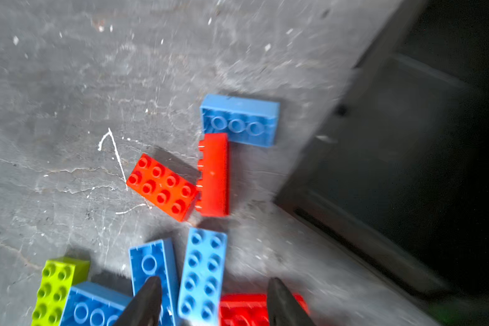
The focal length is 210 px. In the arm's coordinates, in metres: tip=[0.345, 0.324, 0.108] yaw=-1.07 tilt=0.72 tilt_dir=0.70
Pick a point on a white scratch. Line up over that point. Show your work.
White scratch: at (109, 132)
Spot straight below the gripper: (231, 254)
Error right in the image ~ -0.131 m
Error up in the image ~ 0.115 m
Image right, in the arm's axes = (cos(yaw), sin(yaw)) = (cos(-1.07), sin(-1.07)) = (0.480, -0.877)
Image up, in the arm's axes = (-sin(yaw), cos(yaw)) = (0.877, 0.480)
Move = error right * image right + error up * image up = -0.131 * (0.480, -0.877) + 0.115 * (0.877, 0.480) = (0.038, 0.170) m
Goal = tip + move = (0.345, 0.324) + (0.038, 0.170) = (0.383, 0.494) m
Length of the move = sqrt(0.038**2 + 0.170**2) = 0.174 m
Lined up to begin with (within 0.02 m)? 0.174 >= 0.02, so no
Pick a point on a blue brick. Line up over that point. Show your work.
Blue brick: at (241, 117)
Spot straight below the gripper: (231, 254)
Error right in the image ~ 0.013 m
Error up in the image ~ 0.108 m
Image right, in the arm's axes = (cos(yaw), sin(yaw)) = (cos(-1.07), sin(-1.07)) = (0.480, -0.877)
Image up, in the arm's axes = (-sin(yaw), cos(yaw)) = (0.877, 0.480)
Move = error right * image right + error up * image up = 0.013 * (0.480, -0.877) + 0.108 * (0.877, 0.480) = (0.101, 0.040) m
Goal = tip + move = (0.345, 0.324) + (0.101, 0.040) = (0.446, 0.364) m
Length of the move = sqrt(0.101**2 + 0.040**2) = 0.109 m
Lined up to begin with (within 0.02 m)? 0.109 >= 0.02, so no
